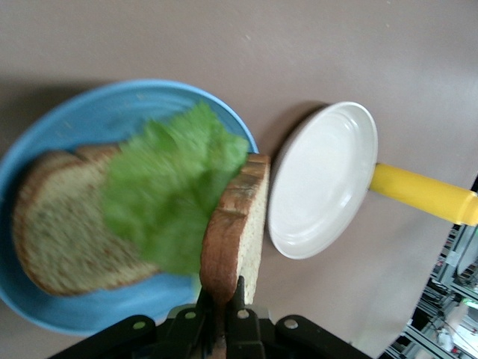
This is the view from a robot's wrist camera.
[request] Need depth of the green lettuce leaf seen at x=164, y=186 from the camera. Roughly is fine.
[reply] Around 18 cm
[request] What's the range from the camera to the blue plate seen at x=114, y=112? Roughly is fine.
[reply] Around 18 cm
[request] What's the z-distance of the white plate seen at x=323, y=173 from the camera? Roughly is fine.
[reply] Around 37 cm
